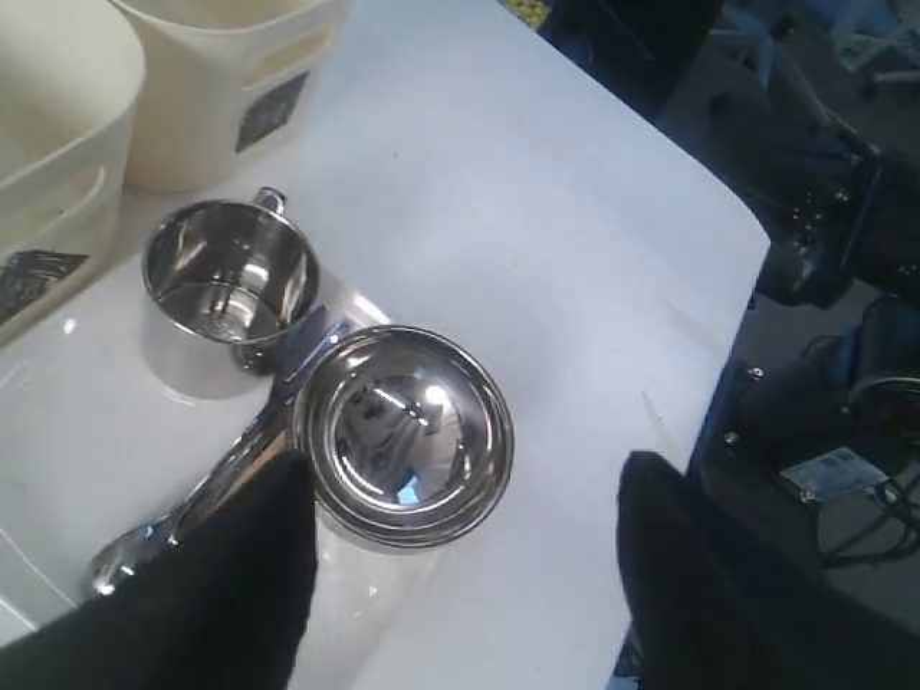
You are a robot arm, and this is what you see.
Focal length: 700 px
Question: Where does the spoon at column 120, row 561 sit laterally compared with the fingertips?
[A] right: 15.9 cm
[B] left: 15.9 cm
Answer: B

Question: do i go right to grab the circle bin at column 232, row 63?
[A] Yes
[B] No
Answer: B

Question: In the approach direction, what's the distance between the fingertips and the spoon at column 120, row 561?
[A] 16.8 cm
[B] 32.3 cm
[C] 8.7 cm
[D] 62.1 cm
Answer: A

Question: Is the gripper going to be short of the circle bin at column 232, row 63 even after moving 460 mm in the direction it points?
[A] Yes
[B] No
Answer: B

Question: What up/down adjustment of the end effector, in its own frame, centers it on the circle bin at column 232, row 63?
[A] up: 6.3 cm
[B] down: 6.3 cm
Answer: A

